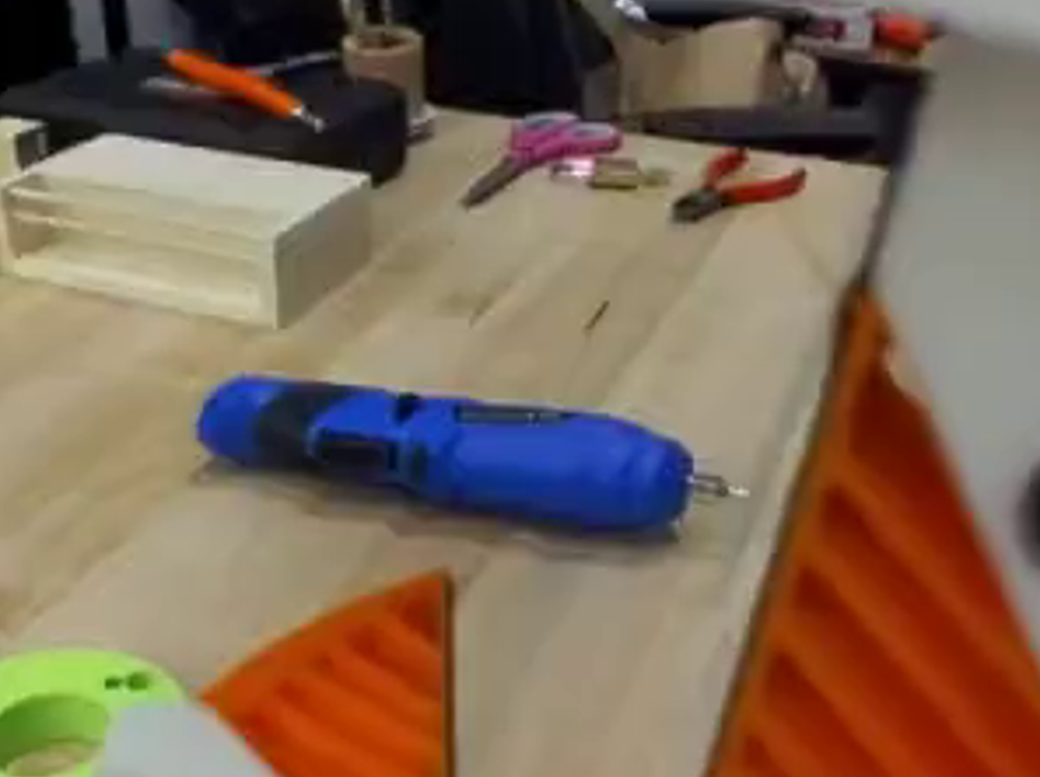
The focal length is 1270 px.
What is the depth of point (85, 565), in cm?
49.5
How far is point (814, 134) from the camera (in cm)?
118.6
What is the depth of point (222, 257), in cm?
68.4
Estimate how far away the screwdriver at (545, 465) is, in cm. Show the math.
Physical size: about 23.0 cm
Opposite edges: (202, 416), (742, 493)
Apparent size = sqrt((742 - 202)^2 + (493 - 416)^2) = 545 px
Distance = focal length * physical size / apparent size = 1270 * 23.0 / 545 = 53.6 cm
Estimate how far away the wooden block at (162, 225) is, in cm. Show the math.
Physical size: about 21.1 cm
Opposite edges: (0, 199), (367, 258)
Apparent size = sqrt((367 - 0)^2 + (258 - 199)^2) = 372 px
Distance = focal length * physical size / apparent size = 1270 * 21.1 / 372 = 72.0 cm
